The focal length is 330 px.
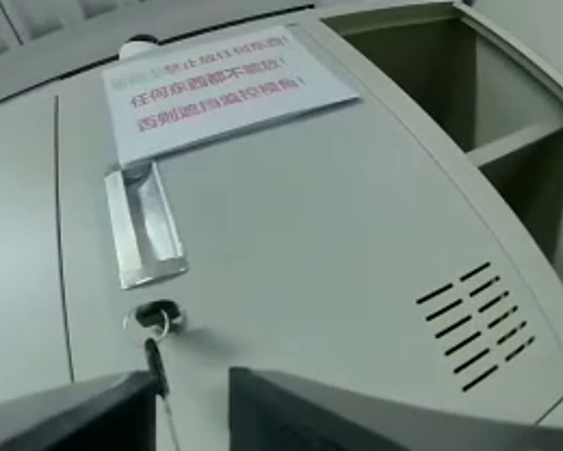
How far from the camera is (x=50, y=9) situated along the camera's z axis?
920mm

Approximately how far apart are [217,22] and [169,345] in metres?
1.342

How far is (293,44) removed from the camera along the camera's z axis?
0.328 meters

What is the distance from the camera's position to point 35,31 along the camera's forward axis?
949mm

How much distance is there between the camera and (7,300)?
16.9cm

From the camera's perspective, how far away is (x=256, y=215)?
0.216m

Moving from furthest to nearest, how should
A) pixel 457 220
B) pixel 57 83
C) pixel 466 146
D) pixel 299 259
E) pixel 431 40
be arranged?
pixel 466 146
pixel 431 40
pixel 57 83
pixel 457 220
pixel 299 259

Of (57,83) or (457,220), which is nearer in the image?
(457,220)

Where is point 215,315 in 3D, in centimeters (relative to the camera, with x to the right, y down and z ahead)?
(-3.6, 5.2, 18.0)

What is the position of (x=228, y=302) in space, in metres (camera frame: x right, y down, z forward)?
(-0.029, 0.045, 0.185)

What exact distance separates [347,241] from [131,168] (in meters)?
0.165

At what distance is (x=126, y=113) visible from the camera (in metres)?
0.258

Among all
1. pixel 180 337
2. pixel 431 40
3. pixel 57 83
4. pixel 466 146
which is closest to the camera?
pixel 180 337

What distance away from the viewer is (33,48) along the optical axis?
960 mm

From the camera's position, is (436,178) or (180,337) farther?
(436,178)

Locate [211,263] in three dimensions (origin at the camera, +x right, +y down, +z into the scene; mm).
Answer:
(-42, 24, 196)

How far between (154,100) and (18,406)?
0.267 m

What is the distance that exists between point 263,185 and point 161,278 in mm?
95

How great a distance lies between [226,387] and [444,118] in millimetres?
637

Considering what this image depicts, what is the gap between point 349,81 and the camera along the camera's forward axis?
300 millimetres

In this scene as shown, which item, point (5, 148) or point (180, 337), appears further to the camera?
point (5, 148)

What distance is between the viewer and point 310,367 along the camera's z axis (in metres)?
0.171

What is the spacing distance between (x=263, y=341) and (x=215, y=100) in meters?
0.202
